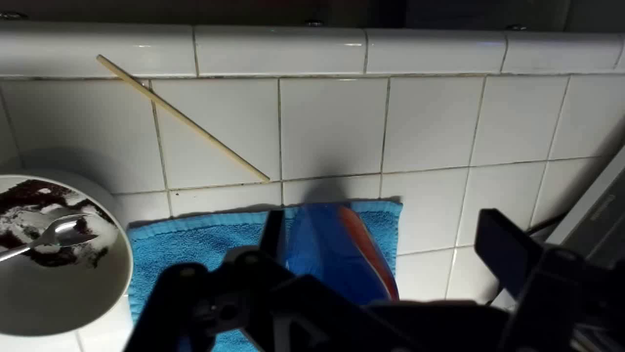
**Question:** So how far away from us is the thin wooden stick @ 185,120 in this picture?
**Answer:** Approx. 32.3 cm

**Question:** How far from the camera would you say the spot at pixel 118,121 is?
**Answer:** Approx. 31.2 cm

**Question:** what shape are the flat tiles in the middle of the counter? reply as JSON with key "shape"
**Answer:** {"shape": "square"}

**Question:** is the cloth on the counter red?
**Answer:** No, it's blue.

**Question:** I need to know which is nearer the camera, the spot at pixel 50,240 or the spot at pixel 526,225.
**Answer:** The spot at pixel 50,240

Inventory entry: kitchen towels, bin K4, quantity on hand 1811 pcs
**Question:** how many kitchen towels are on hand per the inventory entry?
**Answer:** 1811 pcs

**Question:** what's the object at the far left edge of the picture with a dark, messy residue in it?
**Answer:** a white bowl

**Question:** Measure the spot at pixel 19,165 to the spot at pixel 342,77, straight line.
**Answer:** Approx. 29.4 cm

